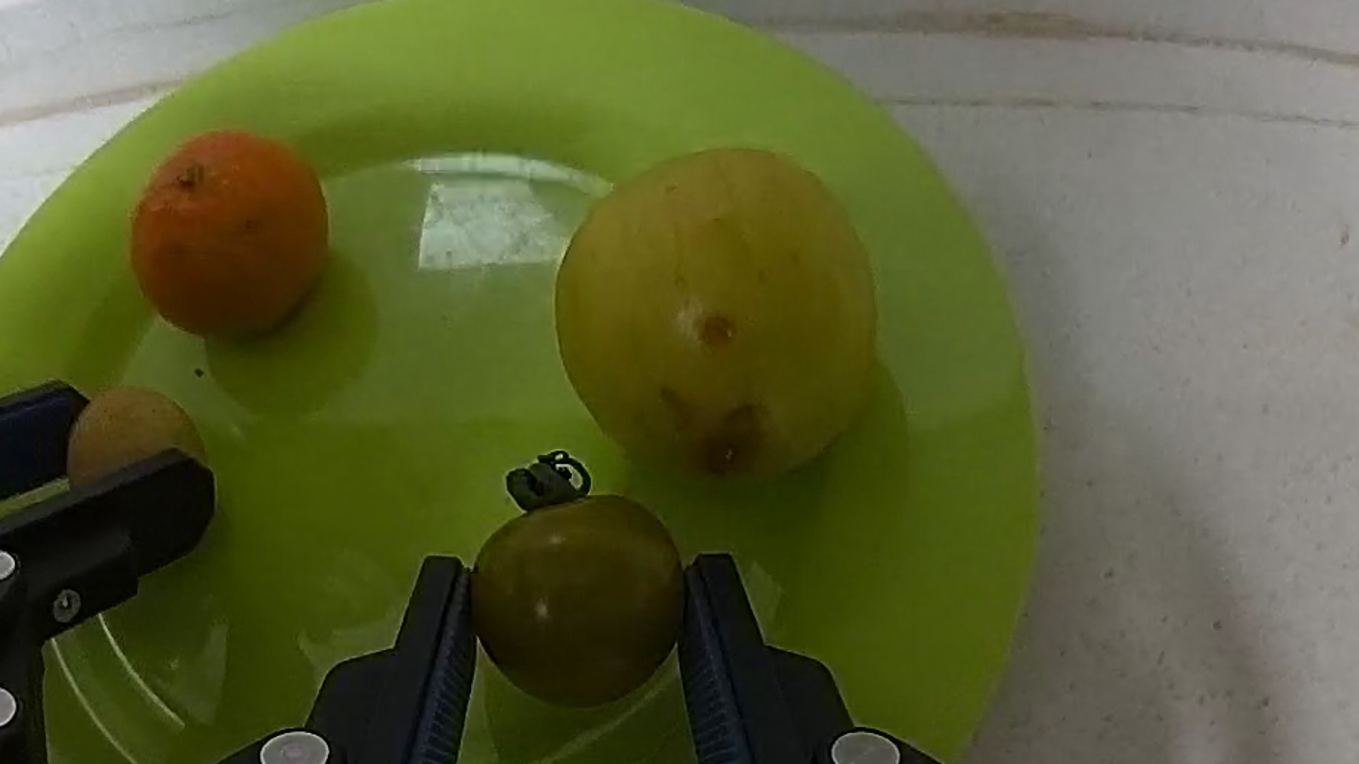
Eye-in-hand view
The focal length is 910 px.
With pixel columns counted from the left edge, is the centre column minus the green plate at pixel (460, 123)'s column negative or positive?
positive

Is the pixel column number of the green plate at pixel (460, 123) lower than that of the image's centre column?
yes

